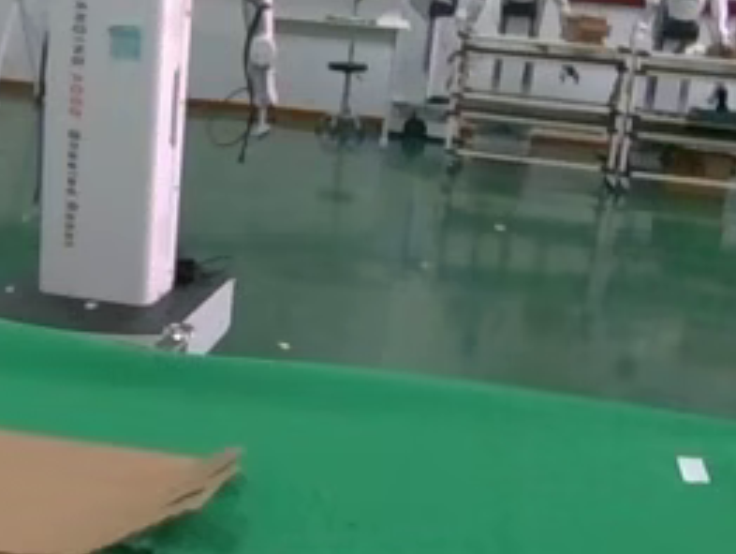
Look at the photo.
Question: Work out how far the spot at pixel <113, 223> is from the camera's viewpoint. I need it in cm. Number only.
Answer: 254.7

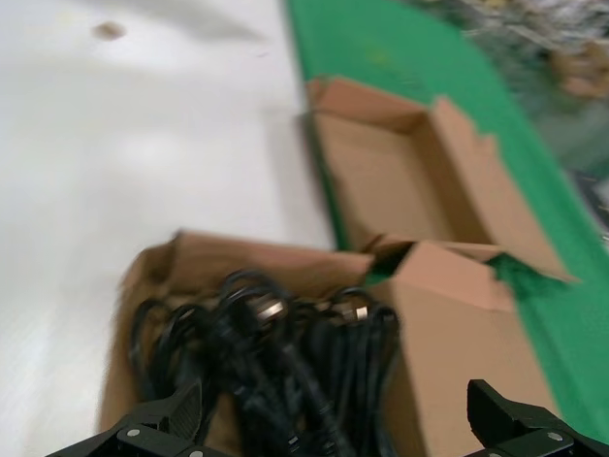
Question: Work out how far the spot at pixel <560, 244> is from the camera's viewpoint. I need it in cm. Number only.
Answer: 62.1

